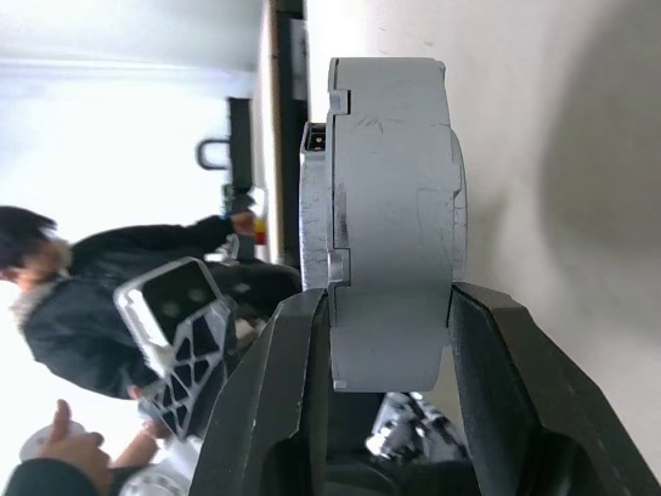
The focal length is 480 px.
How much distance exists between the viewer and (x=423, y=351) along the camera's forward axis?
0.103 m

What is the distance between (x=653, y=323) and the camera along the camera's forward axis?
130 millimetres

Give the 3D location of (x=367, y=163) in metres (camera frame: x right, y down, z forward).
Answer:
(0.008, -0.017, 0.095)

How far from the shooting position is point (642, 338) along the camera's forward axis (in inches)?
5.25

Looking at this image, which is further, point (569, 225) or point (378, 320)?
point (569, 225)

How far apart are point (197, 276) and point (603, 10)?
0.209m

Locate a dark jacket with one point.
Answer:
(65, 310)

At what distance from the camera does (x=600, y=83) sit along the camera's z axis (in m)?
0.146

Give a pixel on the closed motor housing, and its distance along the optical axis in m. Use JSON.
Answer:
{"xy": [389, 218], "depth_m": 0.092}

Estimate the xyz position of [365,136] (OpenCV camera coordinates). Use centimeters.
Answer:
(0.7, -2.2, 9.7)

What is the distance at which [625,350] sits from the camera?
140 mm

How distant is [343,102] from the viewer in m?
0.100

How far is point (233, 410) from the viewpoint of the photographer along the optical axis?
2.51 inches

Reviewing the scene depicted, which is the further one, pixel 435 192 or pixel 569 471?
pixel 435 192

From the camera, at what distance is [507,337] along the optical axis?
2.86 inches

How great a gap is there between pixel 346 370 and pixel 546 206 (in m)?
0.110

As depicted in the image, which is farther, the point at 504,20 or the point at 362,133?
the point at 504,20

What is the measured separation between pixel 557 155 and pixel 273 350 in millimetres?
138

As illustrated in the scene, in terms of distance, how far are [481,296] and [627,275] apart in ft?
0.253
